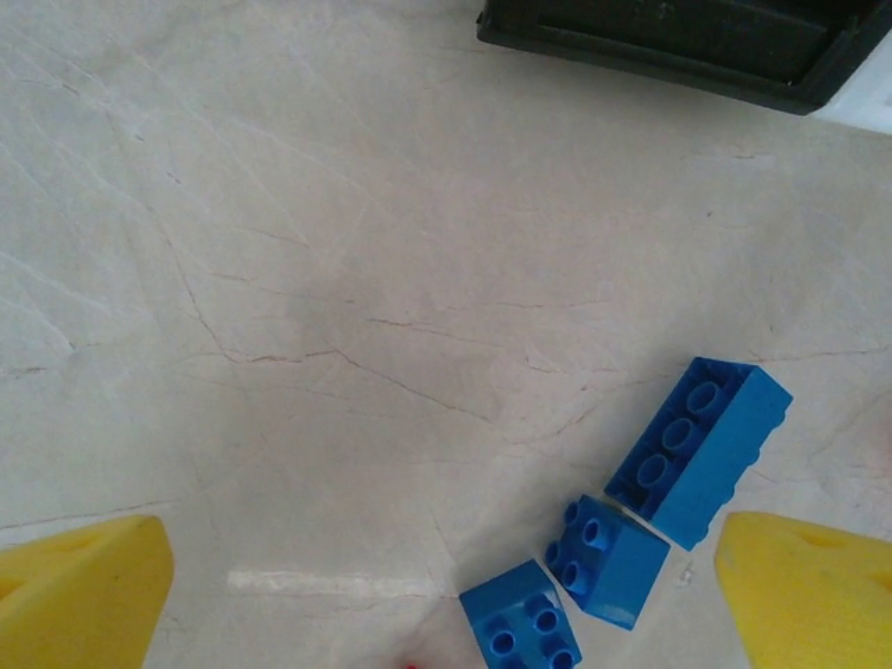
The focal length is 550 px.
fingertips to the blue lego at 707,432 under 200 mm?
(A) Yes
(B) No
A
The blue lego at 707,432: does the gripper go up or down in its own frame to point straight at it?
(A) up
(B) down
B
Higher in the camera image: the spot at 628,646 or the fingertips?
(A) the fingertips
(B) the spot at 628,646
A
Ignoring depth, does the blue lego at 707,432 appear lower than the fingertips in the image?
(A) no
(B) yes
A
